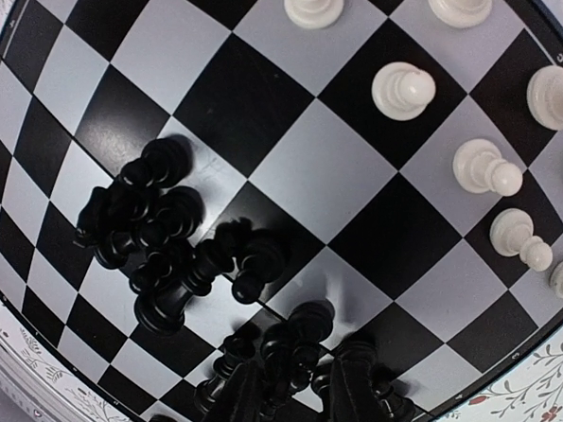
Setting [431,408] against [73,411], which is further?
[73,411]

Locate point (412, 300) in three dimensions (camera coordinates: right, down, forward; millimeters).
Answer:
(44, 30, 101)

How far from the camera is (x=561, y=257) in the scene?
8.7 centimetres

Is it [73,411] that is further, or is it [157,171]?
[73,411]

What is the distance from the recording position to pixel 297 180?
0.094 m

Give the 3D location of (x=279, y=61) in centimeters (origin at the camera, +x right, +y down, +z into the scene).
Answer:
(-0.1, -4.2, 8.4)

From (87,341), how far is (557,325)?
0.728 feet

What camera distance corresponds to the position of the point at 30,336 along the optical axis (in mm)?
179

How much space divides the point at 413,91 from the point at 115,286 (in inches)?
4.98

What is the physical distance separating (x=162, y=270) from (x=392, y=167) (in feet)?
0.256

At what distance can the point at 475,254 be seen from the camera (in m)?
0.092

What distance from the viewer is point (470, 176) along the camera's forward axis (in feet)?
0.258

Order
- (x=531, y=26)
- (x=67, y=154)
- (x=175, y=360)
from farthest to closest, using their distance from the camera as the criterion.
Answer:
(x=175, y=360) > (x=67, y=154) > (x=531, y=26)

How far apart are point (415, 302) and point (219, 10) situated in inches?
4.42

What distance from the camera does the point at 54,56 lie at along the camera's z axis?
0.093m

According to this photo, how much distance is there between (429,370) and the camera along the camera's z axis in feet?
0.363

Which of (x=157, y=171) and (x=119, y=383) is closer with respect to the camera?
(x=157, y=171)

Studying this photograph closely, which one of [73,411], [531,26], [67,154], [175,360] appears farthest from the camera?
[73,411]

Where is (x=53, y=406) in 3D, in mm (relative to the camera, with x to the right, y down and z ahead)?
(-216, 184, 214)

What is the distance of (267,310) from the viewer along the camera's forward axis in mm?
111

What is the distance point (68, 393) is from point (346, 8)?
30.4 cm

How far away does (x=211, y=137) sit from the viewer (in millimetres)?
94

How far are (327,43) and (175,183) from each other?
0.201ft
